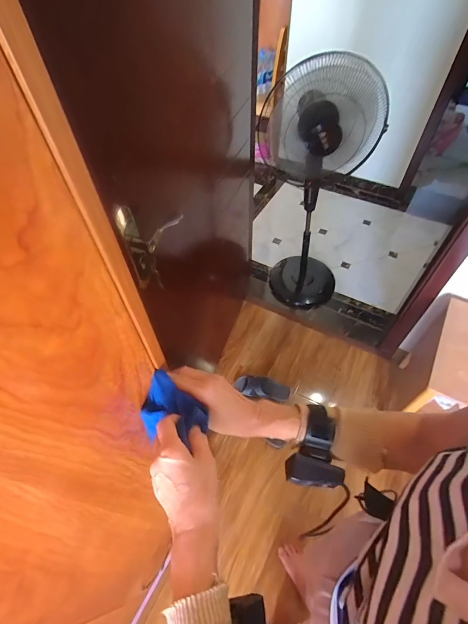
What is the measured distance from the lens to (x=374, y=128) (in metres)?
1.046

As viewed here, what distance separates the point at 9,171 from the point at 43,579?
1.581ft

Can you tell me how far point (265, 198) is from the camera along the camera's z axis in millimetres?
2523

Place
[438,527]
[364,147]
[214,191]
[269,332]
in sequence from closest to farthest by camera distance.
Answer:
[438,527]
[364,147]
[269,332]
[214,191]

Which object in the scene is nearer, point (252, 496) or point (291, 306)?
point (252, 496)

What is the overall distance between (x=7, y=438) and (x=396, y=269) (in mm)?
2270

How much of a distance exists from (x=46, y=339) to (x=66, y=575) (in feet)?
1.361

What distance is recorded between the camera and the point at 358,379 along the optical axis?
1.560 m

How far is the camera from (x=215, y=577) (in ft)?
0.907

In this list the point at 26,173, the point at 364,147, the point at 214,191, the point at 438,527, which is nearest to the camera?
the point at 26,173

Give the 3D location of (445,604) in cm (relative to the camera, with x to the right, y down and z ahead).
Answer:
(13.2, 18.2, 20.1)

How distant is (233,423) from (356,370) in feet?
4.340

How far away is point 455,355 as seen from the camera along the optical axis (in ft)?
3.387

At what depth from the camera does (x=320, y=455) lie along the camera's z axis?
0.410m

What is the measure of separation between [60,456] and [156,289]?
176.8 cm

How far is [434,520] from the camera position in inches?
9.51

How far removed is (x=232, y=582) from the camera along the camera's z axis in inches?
41.81

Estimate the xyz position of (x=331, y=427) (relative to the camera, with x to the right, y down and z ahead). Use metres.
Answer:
(0.123, 0.147, 0.411)

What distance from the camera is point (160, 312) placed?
211.2 cm

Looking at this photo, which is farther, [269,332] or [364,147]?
[269,332]

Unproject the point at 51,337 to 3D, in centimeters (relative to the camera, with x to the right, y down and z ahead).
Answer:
(-15.2, 2.1, 27.0)

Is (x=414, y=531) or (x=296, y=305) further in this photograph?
(x=296, y=305)

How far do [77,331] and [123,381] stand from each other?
0.121m
